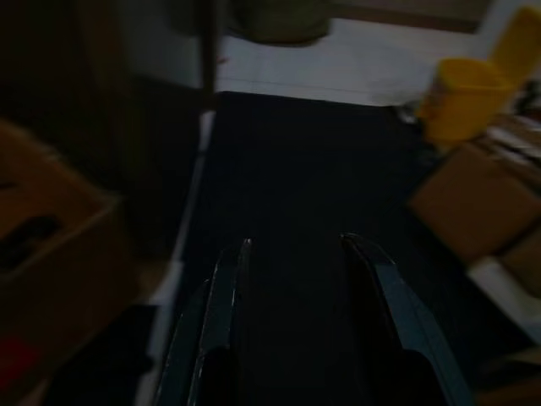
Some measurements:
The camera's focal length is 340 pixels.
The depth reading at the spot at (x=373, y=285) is 82 mm.
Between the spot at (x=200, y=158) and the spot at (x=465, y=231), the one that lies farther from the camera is the spot at (x=200, y=158).
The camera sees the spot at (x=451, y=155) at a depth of 910 mm.
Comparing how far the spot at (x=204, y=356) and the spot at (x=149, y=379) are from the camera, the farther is the spot at (x=149, y=379).
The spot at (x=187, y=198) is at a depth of 960 mm.
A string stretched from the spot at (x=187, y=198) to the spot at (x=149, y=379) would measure 466 mm.
